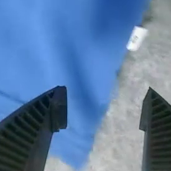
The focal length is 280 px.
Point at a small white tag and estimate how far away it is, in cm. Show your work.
Pixel: (135, 37)
Opposite edges: (132, 50), (142, 26)
Span in pixels = √((142 - 132)² + (50 - 26)²) = 26 px
Physical span ≈ 1.6 cm
Distance = focal length × physical span / span in pixels = 280 × 1.6 / 26 = 17.2 cm
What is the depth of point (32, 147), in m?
0.09
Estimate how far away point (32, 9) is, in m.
0.18
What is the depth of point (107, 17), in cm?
17.4
